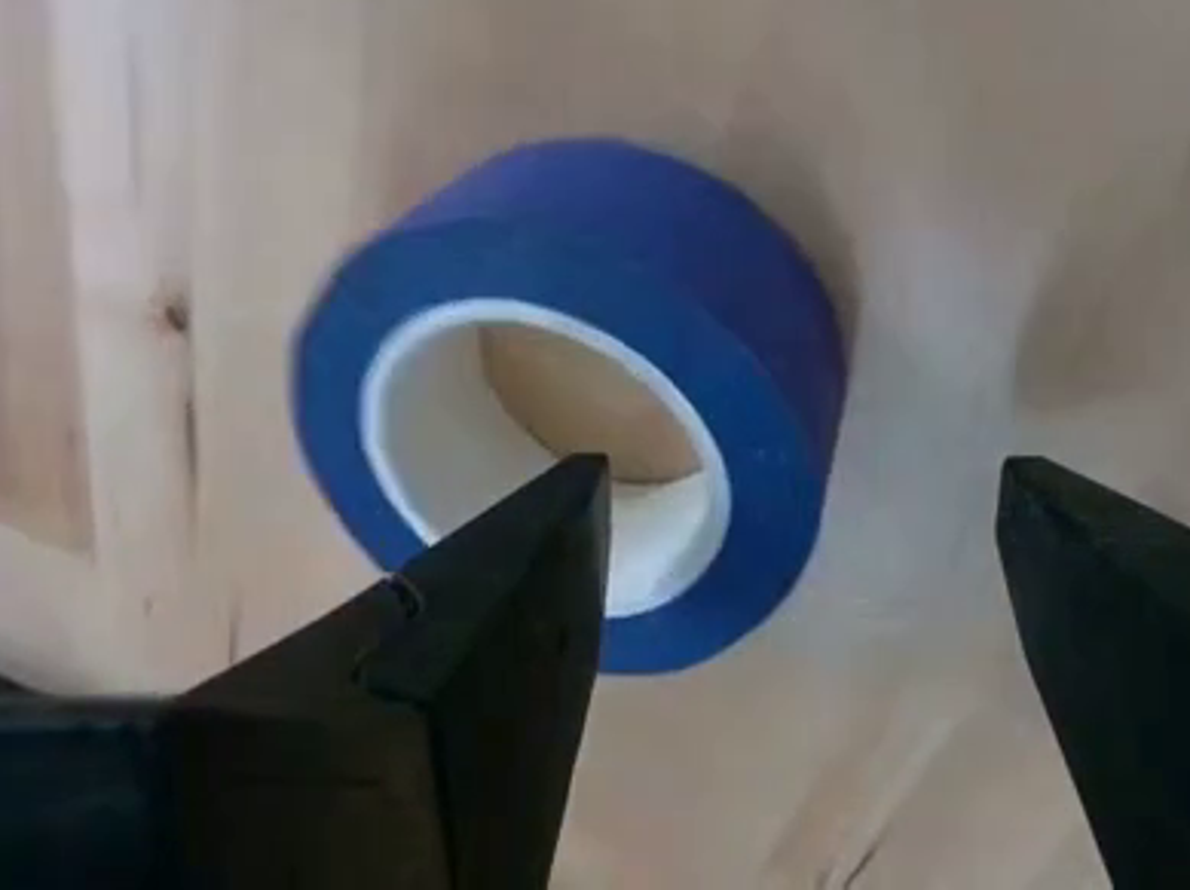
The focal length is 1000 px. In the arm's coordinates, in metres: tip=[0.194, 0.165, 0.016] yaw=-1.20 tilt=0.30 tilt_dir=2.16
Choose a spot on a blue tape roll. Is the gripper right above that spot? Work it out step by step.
Blue tape roll: pixel (769, 325)
Spot straight below the gripper: (820, 521)
Offset right in the image ~ -0.007 m
Offset up in the image ~ 0.022 m
Image right, in the arm's axes = (cos(yaw), sin(yaw)) = (cos(-1.20), sin(-1.20)) = (0.362, -0.932)
Image up, in the arm's axes = (-sin(yaw), cos(yaw)) = (0.932, 0.362)
Move = offset right * image right + offset up * image up = -0.007 * (0.362, -0.932) + 0.022 * (0.932, 0.362) = (0.018, 0.014) m
Target = tip + move = (0.194, 0.165) + (0.018, 0.014) = (0.212, 0.179) m
Length of the move = sqrt(0.018**2 + 0.014**2) = 0.023 m
Lined up (within 0.02 m)? 0.023 >= 0.02, so no
